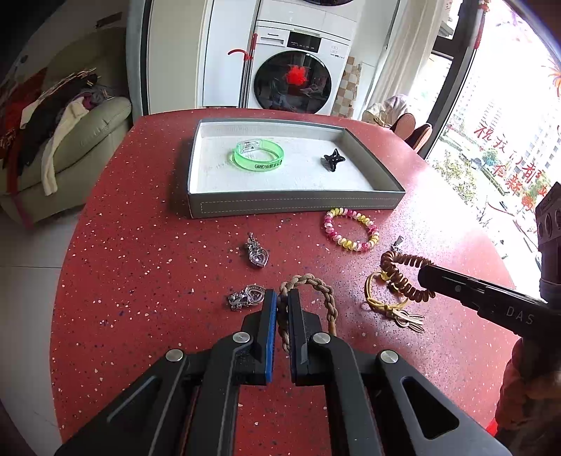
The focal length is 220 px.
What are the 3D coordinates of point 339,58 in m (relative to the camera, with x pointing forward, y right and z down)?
(0.957, 0.347, -1.127)

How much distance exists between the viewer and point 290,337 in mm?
80

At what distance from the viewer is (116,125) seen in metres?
0.628

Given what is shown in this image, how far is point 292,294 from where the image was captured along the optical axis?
0.110m

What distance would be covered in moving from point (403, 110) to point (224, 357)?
1.282 m

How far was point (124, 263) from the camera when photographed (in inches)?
6.83

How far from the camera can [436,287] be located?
0.137m

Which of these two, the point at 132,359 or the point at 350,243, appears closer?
the point at 132,359

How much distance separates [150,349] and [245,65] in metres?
1.175

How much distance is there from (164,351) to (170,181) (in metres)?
0.213

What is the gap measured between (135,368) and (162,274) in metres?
0.091

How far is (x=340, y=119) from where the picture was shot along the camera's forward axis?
545 millimetres

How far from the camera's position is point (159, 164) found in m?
0.277

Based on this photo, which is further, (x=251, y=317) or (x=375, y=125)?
(x=375, y=125)

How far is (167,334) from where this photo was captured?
0.477 ft

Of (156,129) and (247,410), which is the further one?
(156,129)

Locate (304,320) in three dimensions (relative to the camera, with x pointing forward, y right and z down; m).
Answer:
(0.092, 0.010, 0.036)

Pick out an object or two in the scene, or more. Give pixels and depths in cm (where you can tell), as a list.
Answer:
- pink-yellow spiral bracelet (351, 230)
- green bracelet (258, 153)
- beige braided bracelet (317, 284)
- brown spiral hair tie (401, 279)
- grey tray (295, 205): 24.2 cm
